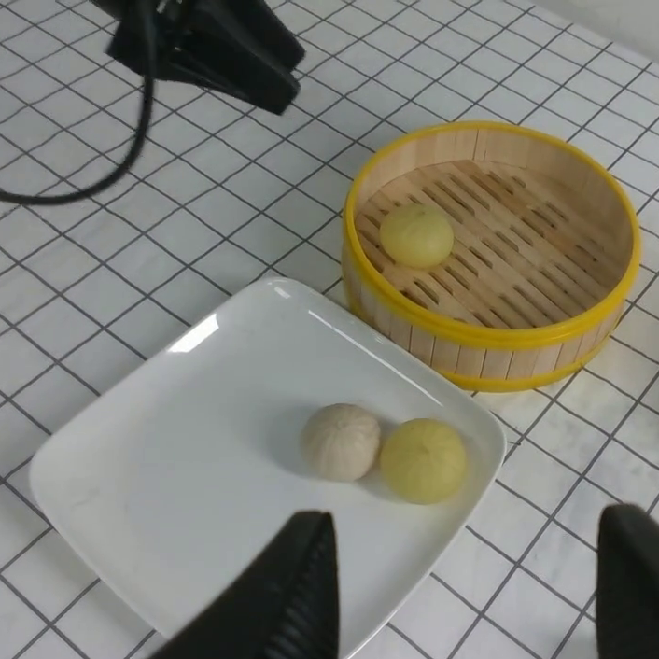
Q1. How wide is the steamer basket at pixel (502,315), so I know how far to open the claw?
A1. 0.226 m wide.

Q2. Please tell me the depth of the steamer basket at pixel (502,315) as seen from the camera.
A2. That's 0.620 m.

Q3. What's the camera depth reading for the white plate?
A3. Depth: 0.549 m.

